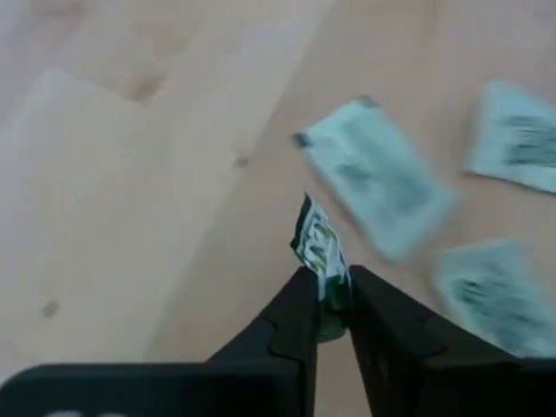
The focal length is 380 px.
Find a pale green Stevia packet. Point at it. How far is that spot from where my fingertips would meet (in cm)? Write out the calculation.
Where the fingertips would meet: at (328, 277), depth ≈ 11.0 cm
Pale green Stevia packet: at (358, 150), depth ≈ 14.5 cm
Ahead = object depth − fingertip depth = 14.5 − 11.0 = 3.5 cm
Right of the fingertips ≈ 1.5 cm
Down from the fingertips ≈ -4.3 cm
Distance = √(ahead² + right² + down²) = √(3.5² + 1.5² + (-4.3)²) = 5.7 cm
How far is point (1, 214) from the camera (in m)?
0.143
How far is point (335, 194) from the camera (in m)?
0.143
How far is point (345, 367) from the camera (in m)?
0.129
